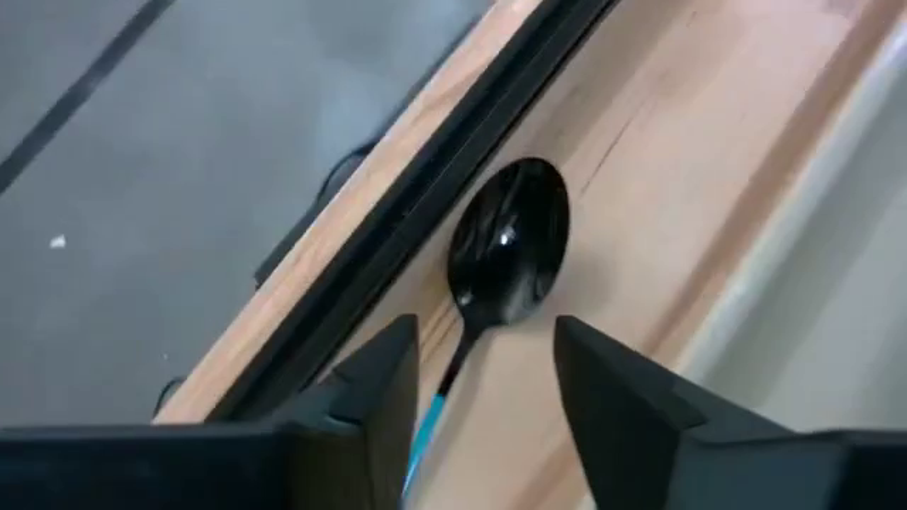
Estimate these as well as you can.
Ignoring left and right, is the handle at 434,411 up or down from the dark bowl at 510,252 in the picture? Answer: Down.
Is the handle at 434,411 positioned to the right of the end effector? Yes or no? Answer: No.
